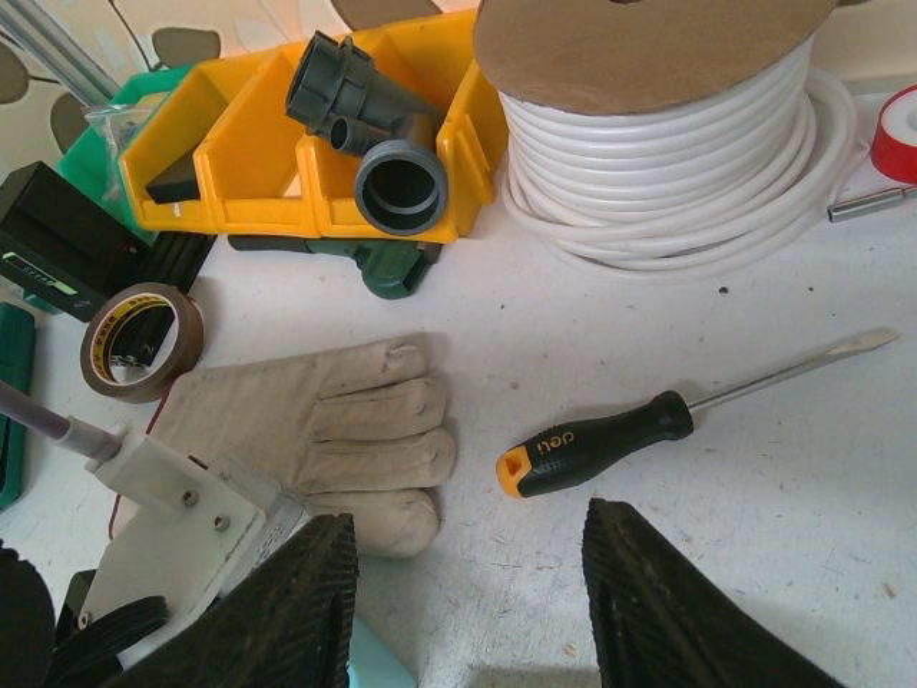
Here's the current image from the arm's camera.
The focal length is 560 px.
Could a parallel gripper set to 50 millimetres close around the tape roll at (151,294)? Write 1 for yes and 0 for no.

0

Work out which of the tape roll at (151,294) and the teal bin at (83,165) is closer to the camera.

the tape roll

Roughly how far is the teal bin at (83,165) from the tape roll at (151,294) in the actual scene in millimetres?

241 millimetres

